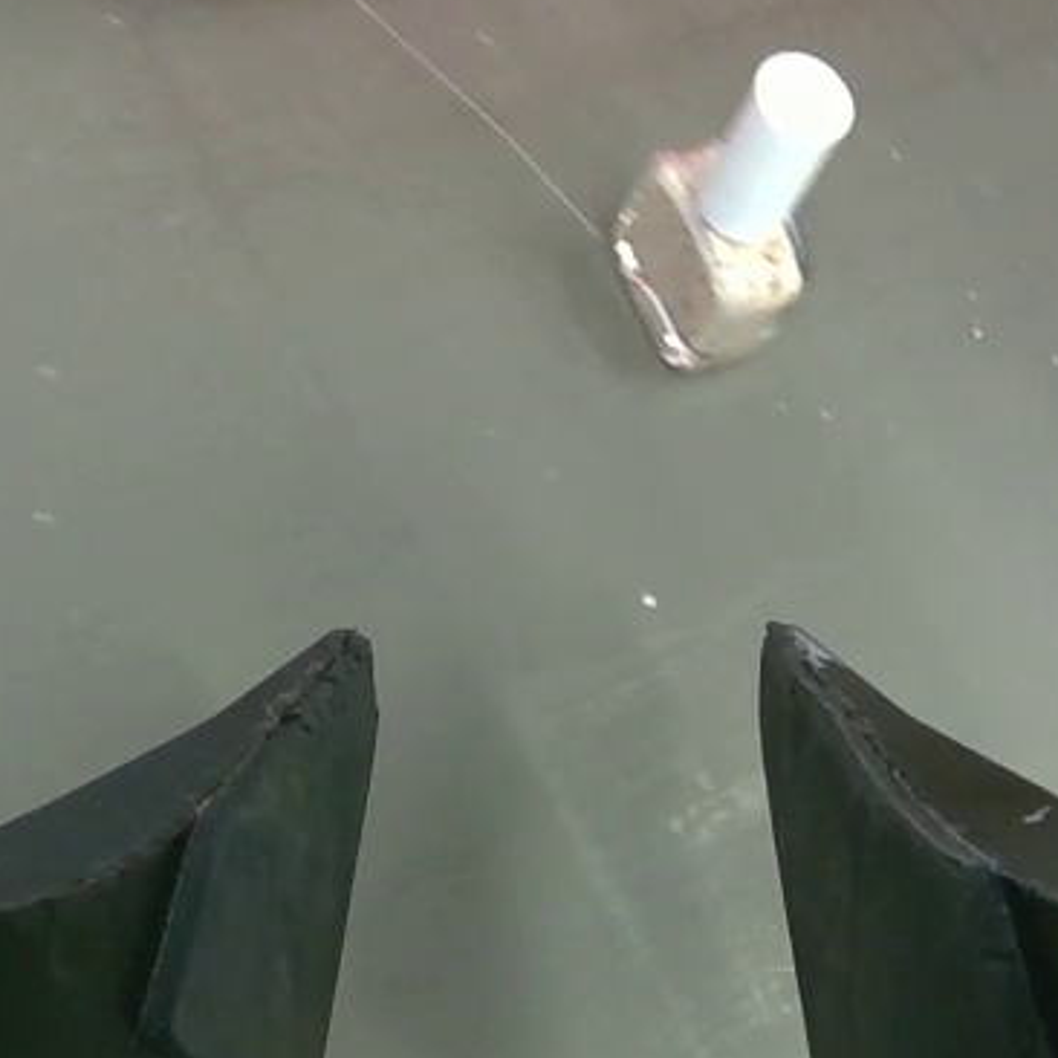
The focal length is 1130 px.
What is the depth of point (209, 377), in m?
0.211
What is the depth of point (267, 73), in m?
0.236
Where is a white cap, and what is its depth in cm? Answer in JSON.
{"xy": [793, 119], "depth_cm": 17.6}
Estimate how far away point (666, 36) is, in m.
0.261
